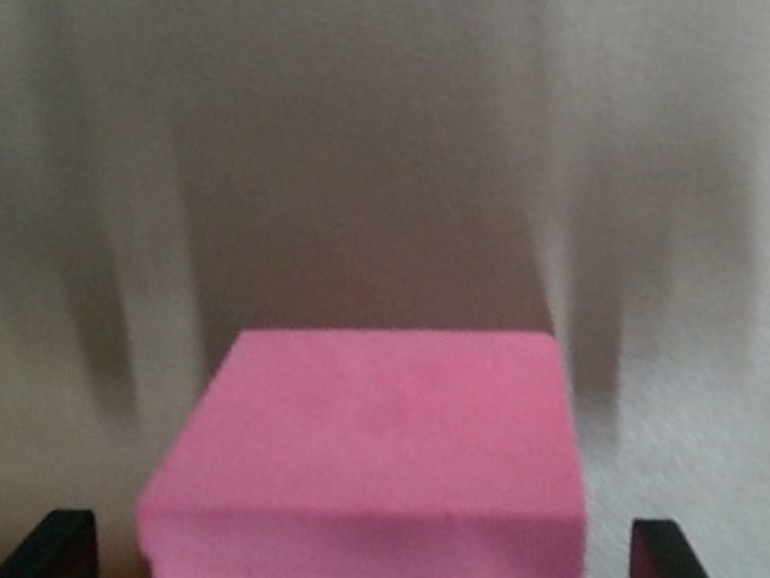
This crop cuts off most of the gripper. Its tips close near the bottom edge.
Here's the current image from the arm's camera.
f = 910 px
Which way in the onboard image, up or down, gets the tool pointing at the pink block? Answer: up
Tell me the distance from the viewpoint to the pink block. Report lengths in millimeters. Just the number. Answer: 110
